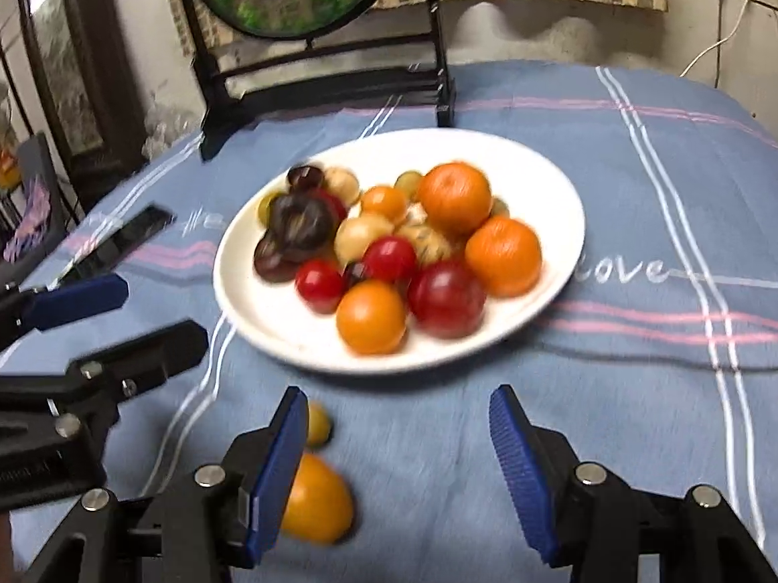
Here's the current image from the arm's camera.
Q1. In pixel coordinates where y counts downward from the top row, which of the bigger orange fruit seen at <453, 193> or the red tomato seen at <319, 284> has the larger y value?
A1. the red tomato

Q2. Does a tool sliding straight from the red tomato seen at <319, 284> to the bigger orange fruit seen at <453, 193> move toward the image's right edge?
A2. yes

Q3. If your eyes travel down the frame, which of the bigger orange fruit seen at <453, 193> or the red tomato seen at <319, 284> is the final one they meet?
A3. the red tomato

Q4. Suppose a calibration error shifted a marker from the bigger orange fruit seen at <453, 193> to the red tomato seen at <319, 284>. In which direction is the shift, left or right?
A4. left

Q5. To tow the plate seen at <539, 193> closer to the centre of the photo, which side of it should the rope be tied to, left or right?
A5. left

